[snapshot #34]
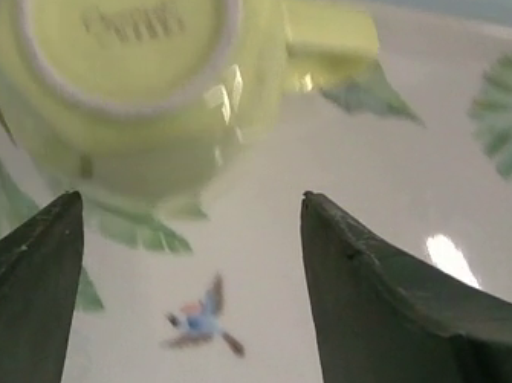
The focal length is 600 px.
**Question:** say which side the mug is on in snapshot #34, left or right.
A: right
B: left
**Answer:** B

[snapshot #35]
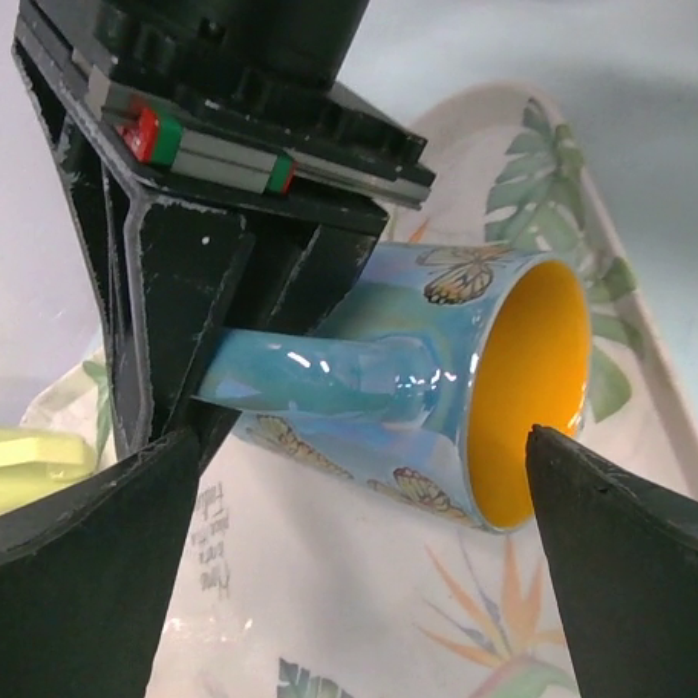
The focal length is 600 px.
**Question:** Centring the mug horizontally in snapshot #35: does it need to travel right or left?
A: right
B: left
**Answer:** B

